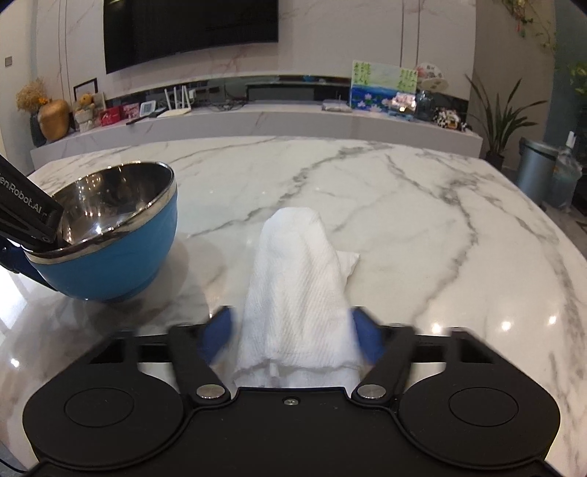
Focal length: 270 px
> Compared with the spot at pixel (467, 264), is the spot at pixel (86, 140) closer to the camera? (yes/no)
No.
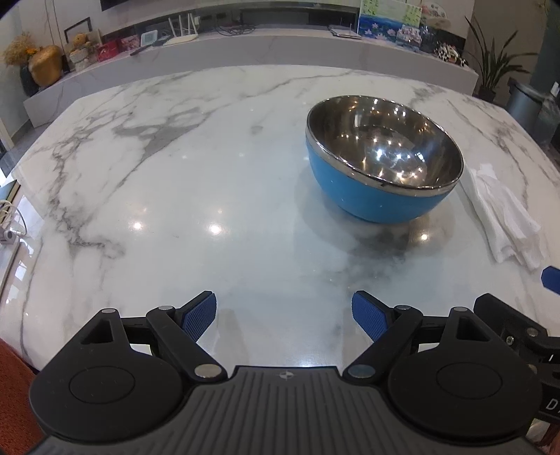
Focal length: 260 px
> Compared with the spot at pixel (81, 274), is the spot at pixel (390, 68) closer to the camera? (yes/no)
No.
